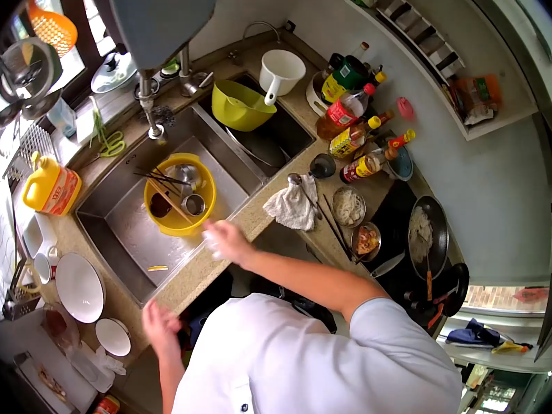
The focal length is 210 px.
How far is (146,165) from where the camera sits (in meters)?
0.66

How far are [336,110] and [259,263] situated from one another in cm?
48.1

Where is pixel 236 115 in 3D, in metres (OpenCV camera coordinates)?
(-0.118, -0.271, 0.585)

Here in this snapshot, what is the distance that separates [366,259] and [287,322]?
0.46 metres

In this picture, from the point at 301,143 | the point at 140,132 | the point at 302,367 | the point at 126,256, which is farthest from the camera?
the point at 301,143

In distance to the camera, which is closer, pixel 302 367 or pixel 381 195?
pixel 302 367

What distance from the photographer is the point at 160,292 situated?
0.50 metres

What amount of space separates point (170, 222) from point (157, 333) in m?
0.41

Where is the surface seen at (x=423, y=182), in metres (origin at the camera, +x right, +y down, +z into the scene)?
(0.689, -0.110, 0.814)

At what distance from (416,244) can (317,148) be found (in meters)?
0.54

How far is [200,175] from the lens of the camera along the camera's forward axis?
69.7cm

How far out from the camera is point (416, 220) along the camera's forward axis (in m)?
0.69

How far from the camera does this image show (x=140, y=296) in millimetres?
542

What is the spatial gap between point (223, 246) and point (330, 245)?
384mm

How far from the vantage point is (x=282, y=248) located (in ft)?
3.93

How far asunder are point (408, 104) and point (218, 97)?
65.7 centimetres

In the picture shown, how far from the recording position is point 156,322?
0.35 meters

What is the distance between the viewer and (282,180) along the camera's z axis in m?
0.66

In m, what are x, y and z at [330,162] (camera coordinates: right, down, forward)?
(0.180, -0.147, 0.674)

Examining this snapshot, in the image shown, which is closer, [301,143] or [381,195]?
[381,195]

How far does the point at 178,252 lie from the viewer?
0.74 meters

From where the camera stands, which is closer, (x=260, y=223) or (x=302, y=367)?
(x=302, y=367)

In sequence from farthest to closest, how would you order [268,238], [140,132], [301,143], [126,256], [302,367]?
[268,238]
[301,143]
[126,256]
[140,132]
[302,367]
